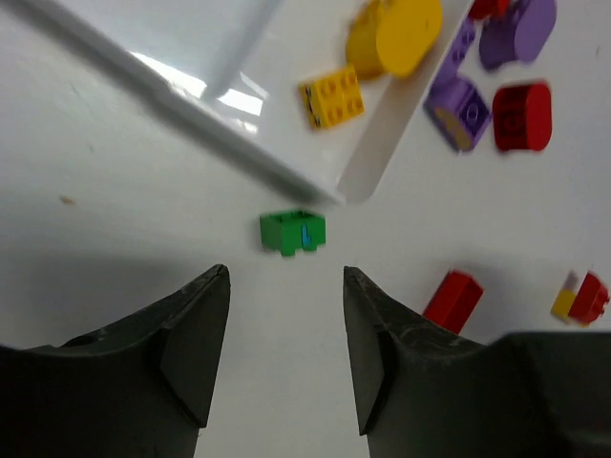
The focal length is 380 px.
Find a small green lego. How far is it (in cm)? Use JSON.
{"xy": [287, 231], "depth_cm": 22.6}
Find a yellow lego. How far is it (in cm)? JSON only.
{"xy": [331, 97], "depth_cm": 23.2}
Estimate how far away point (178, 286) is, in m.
0.23
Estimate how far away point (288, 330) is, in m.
0.28
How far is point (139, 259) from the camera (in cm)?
21.7
